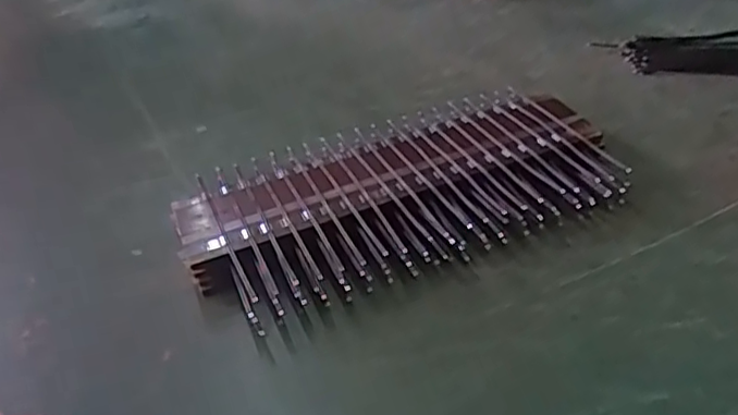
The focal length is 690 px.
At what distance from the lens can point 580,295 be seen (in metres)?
0.369

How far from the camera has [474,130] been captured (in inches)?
18.20

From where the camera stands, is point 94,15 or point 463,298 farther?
point 94,15

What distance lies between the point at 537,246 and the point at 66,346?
269mm

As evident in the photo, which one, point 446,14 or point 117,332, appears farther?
point 446,14

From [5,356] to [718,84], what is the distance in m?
0.517

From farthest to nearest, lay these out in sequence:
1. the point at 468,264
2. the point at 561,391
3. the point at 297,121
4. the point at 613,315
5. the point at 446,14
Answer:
the point at 446,14 > the point at 297,121 > the point at 468,264 > the point at 613,315 > the point at 561,391

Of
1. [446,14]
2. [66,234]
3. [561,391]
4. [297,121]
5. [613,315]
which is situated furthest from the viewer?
[446,14]

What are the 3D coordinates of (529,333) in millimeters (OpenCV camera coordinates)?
(82, 65, 351)

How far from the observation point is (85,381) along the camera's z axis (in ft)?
1.164

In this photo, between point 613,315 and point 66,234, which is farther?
point 66,234

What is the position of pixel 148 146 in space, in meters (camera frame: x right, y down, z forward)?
(-0.167, -0.046, 0.527)

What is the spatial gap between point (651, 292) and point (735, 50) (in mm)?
291

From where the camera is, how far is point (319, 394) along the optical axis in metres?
0.337

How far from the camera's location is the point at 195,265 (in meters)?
0.385

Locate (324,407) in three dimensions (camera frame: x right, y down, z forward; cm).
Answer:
(-2.1, 9.5, 32.8)

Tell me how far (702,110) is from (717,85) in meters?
0.040

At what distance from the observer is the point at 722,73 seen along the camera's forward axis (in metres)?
0.532

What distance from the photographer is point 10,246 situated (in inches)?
17.43

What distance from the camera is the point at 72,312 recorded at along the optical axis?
396mm

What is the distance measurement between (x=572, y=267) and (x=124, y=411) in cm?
24.7

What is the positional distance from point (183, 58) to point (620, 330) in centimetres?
49.2

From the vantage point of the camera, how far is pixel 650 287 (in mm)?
368
